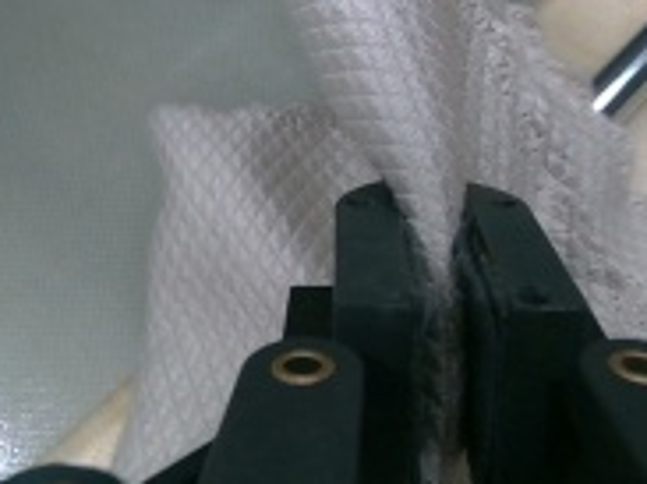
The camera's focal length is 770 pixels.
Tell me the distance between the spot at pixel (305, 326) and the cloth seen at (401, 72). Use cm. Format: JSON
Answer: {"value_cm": 3.7}
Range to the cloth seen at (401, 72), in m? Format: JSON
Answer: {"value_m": 0.101}
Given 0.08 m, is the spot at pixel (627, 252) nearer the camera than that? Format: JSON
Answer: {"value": false}
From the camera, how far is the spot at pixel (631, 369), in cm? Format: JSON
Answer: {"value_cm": 6.9}
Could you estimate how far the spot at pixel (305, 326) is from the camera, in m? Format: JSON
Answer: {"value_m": 0.087}
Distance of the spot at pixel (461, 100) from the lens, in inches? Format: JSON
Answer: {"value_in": 4.6}
